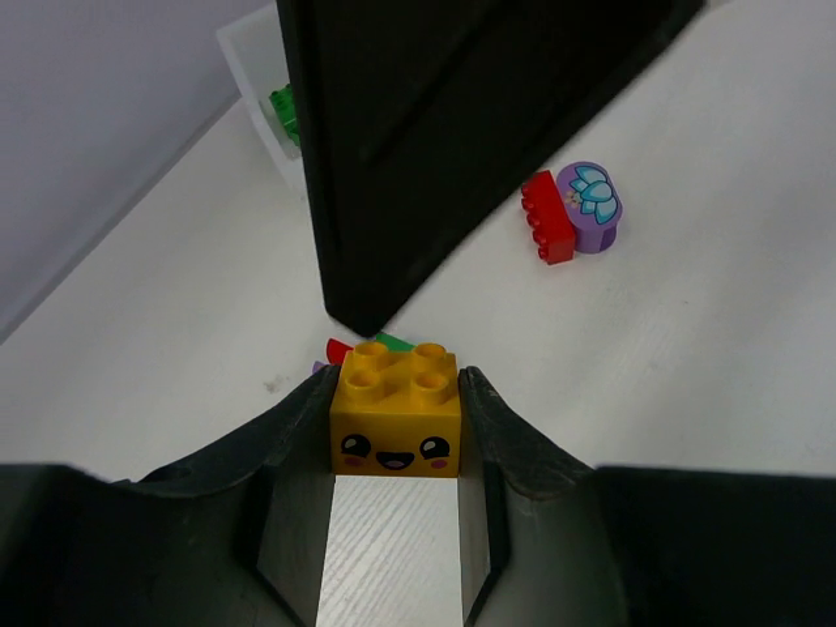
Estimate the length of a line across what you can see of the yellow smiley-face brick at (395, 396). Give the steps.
Real size ≈ 3.1 cm
Endpoints: (394, 476), (397, 353)
Apparent size = √((397 - 394)² + (476 - 353)²) = 123 px
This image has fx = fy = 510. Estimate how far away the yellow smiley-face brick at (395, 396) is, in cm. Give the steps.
Depth = focal length × real size / apparent size = 510 × 3.1 / 123 = 12.9 cm
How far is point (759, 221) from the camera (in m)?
0.364
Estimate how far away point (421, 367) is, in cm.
13.1
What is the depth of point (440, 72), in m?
0.084
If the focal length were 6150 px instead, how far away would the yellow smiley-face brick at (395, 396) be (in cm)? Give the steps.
Depth = focal length × real size / apparent size = 6150 × 3.1 / 123 = 155.0 cm
